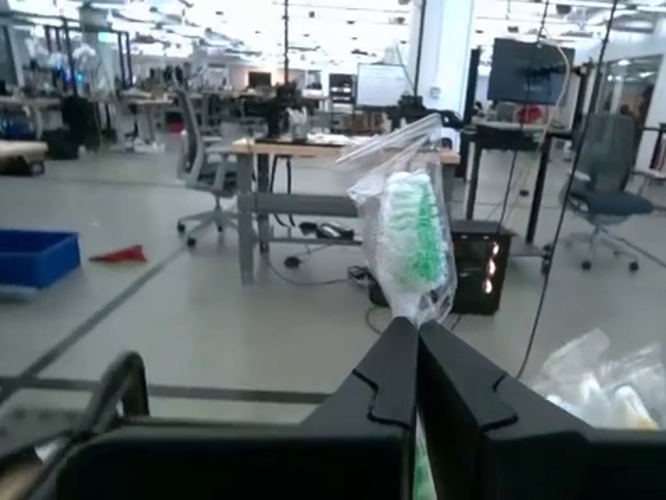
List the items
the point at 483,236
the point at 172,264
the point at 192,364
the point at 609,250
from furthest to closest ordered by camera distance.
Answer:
the point at 609,250 > the point at 172,264 > the point at 483,236 > the point at 192,364

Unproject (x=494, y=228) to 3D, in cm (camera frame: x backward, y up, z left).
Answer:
(-237.8, 11.7, -87.9)

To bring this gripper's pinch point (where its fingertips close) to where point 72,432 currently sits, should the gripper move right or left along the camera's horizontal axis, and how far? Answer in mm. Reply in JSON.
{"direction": "left", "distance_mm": 218}

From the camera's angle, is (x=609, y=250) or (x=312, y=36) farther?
(x=312, y=36)

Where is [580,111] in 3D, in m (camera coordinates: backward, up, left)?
(-2.657, 0.855, -1.533)

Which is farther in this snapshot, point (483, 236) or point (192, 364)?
point (483, 236)

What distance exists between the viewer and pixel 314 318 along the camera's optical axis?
2.379m

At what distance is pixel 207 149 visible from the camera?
325.5 centimetres

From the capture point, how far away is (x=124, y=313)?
2.394 meters

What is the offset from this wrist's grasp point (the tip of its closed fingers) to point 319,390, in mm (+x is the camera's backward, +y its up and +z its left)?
(-1706, -547, 69)

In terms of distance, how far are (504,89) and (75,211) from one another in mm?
3552

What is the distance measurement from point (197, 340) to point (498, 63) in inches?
92.26

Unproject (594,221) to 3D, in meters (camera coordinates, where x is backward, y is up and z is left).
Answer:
(-3.197, 0.213, -1.954)

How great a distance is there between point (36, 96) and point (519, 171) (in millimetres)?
5046

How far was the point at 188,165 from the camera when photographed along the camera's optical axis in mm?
3365

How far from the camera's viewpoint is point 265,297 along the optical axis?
2.600 meters

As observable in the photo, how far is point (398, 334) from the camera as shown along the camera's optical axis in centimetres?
9.3

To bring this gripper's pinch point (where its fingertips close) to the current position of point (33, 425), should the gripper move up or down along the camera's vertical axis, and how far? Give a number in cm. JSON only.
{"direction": "down", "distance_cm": 11.5}

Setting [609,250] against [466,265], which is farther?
[609,250]

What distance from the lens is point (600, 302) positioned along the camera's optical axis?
102.61 inches

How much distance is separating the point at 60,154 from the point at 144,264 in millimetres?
3456

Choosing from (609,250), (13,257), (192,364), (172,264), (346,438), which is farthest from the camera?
(609,250)

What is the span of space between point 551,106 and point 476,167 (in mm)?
598

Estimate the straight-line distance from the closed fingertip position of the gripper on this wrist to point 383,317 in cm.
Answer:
233.8

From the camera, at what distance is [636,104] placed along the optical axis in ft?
16.774

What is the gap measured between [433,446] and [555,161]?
11.883 feet

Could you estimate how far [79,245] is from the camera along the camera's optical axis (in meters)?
3.240
